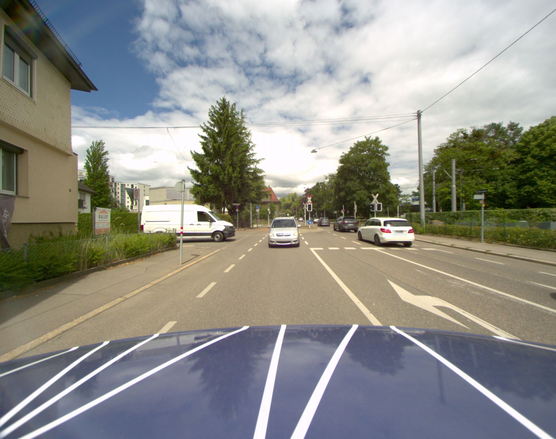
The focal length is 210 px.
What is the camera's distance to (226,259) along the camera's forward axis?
29.2 ft

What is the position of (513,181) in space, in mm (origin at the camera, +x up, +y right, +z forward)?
(6616, 40708, 35376)

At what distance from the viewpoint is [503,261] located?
803 centimetres

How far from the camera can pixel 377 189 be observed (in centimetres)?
3920

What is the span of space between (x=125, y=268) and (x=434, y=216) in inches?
1024

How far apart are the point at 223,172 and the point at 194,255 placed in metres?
18.2

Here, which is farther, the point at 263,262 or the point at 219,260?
the point at 219,260

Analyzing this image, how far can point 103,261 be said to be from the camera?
626 cm

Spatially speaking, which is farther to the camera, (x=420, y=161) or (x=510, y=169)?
(x=510, y=169)

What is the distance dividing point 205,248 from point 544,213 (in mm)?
28141

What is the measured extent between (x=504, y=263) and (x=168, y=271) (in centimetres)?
1207

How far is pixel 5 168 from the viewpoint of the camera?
6.30 meters

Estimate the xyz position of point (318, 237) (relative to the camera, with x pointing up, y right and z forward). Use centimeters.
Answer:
(-142, 331, 1708)

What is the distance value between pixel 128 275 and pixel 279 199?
65.4 m

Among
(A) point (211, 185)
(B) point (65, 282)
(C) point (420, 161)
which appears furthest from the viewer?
(A) point (211, 185)

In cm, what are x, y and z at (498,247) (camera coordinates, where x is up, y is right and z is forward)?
(-140, 1112, 1039)

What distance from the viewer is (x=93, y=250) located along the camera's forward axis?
6.28 m

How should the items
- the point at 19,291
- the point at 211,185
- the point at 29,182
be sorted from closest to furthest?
the point at 19,291, the point at 29,182, the point at 211,185

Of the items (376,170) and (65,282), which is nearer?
(65,282)

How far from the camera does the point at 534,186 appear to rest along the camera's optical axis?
31170mm

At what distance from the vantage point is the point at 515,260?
7.79 metres

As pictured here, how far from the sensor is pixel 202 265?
7982mm

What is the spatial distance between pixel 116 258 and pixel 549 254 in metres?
16.4
